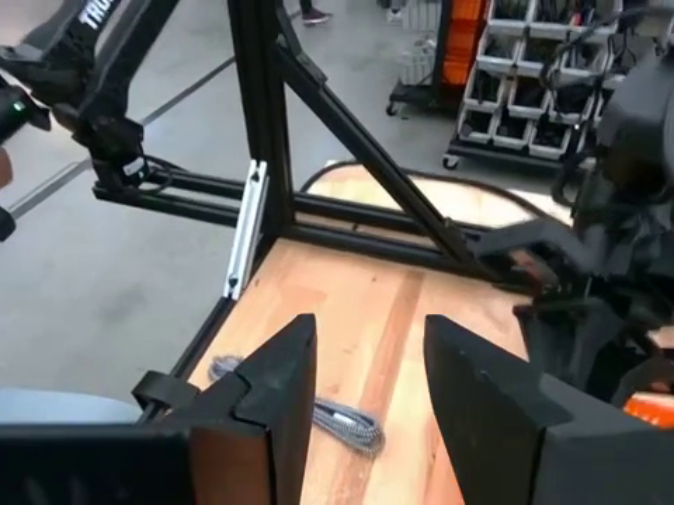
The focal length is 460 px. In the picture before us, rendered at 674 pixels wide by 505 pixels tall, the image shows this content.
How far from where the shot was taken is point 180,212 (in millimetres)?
587

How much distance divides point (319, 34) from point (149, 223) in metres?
2.38

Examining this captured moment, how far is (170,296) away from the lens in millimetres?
1600

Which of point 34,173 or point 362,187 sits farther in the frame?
point 34,173

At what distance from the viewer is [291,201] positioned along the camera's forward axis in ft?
1.74

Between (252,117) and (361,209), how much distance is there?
6.96 inches

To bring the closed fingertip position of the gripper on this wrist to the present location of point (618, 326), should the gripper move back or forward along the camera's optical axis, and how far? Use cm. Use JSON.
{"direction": "forward", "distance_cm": 15.6}

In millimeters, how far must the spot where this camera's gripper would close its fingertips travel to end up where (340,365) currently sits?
324

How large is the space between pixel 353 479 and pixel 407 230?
0.28 metres

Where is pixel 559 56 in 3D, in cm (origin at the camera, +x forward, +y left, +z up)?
(167.6, -81.3, 71.6)

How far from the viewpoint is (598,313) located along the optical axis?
260mm

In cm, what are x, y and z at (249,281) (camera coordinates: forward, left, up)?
(50.4, 9.8, -3.2)

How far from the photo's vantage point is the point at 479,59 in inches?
71.63

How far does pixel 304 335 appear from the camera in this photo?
0.295 ft

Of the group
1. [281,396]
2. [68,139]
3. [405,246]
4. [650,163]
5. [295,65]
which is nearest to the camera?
[281,396]

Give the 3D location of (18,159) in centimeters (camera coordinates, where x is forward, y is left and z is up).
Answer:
(231.1, 166.0, 48.7)

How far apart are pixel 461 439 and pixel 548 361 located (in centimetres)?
21.4

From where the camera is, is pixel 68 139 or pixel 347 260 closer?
pixel 347 260

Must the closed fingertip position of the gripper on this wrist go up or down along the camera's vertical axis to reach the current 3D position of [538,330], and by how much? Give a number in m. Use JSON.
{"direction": "down", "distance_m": 0.029}

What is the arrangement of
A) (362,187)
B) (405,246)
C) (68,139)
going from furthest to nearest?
(68,139) → (362,187) → (405,246)

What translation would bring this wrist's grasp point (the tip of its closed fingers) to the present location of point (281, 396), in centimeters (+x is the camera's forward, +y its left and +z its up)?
(-4.4, 1.6, -0.2)

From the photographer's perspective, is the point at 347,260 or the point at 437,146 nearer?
the point at 347,260

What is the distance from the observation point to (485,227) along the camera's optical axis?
52.7 centimetres

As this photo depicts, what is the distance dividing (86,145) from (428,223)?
16.60 inches

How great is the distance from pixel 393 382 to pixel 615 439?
14.80 inches

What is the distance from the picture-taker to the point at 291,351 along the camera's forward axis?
0.08 meters

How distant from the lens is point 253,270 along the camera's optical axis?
20.28 inches
